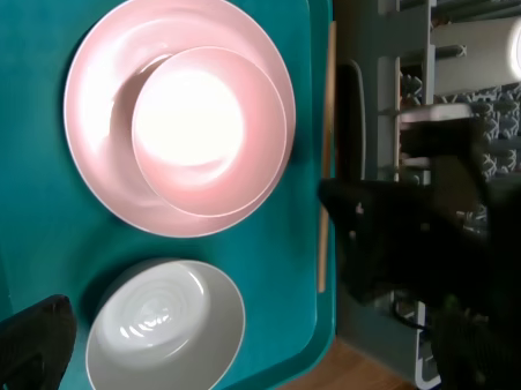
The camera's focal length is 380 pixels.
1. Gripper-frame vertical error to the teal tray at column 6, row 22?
Up: 60 mm
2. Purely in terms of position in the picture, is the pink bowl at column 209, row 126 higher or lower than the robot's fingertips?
Higher
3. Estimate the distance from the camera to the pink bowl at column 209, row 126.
310 mm
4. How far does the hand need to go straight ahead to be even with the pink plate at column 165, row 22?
232 mm
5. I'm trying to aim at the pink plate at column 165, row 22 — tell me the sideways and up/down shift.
Left: 67 mm, up: 57 mm
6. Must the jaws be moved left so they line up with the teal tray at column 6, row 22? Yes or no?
Yes
